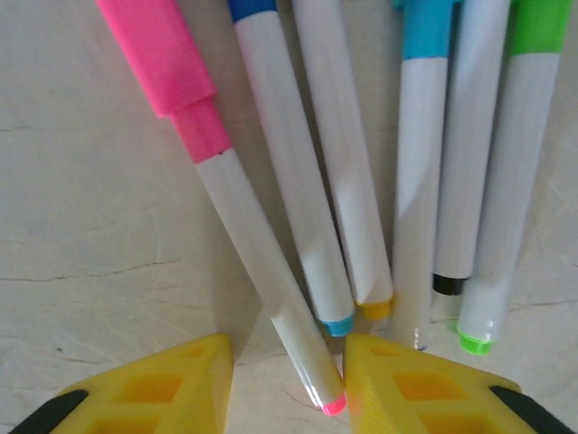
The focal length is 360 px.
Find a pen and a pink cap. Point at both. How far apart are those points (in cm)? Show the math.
Pen: pixel (538, 20), depth ~ 7.0 cm
Pink cap: pixel (151, 33), depth ~ 6.3 cm
Difference across the image ~ 7.5 cm
Depth difference = 7.0 - 6.3 = 0.7 cm
Distance = sqrt(difference across the image**2 + depth difference**2) = sqrt(7.5**2 + 0.7**2) = 7.5 cm
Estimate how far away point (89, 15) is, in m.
0.071
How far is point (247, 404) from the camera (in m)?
0.098
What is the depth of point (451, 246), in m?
0.082
